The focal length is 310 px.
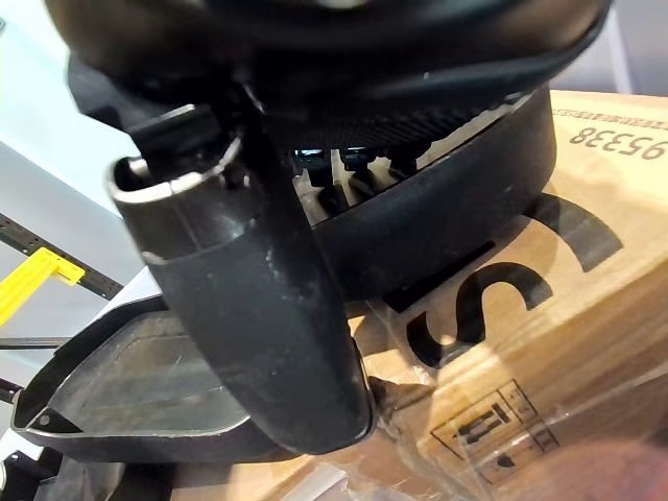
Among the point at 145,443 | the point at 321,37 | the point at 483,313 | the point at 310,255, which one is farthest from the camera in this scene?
the point at 145,443

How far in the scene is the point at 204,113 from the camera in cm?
5.0

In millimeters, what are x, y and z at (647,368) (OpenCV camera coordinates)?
(86, 29, 85)

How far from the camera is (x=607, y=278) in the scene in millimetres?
75

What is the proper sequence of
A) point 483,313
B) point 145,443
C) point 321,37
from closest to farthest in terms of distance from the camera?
point 321,37 < point 483,313 < point 145,443

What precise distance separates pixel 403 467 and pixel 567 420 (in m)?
0.051

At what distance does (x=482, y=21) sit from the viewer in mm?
43

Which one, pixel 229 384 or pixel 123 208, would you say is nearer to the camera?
pixel 123 208

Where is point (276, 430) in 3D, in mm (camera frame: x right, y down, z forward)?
(-13, 40, 75)

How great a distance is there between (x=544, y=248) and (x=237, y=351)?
8.6cm

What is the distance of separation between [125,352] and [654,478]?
0.322m

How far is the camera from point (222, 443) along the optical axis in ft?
0.450

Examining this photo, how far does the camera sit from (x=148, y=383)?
0.688 feet

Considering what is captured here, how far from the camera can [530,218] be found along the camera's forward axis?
98 mm

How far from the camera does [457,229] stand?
0.087 m

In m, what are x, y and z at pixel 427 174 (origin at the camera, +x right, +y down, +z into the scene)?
(0.024, -0.022, 0.079)

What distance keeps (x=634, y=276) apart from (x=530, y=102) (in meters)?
0.047

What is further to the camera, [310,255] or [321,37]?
[310,255]

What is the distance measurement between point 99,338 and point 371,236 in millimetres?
318

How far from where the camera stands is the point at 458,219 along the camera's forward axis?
8.5 centimetres

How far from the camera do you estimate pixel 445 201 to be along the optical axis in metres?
0.082

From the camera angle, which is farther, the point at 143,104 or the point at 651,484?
the point at 651,484

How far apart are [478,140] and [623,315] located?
55 millimetres
